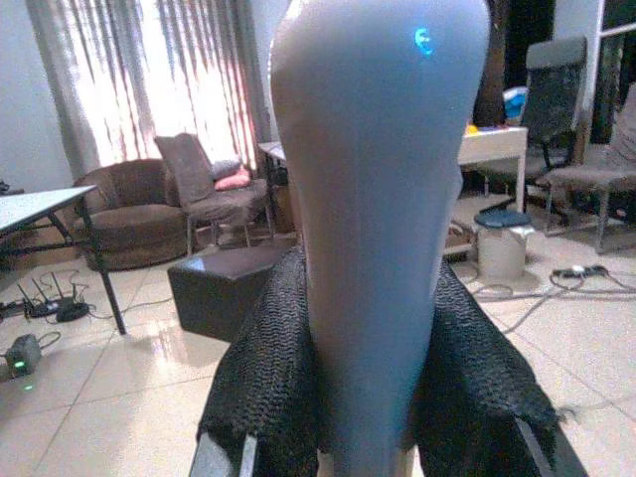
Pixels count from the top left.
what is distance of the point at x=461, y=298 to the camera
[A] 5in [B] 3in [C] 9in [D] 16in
[B]
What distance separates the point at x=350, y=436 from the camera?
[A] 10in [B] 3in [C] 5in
[B]
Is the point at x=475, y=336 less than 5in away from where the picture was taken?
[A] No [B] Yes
[B]
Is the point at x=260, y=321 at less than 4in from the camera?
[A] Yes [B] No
[A]
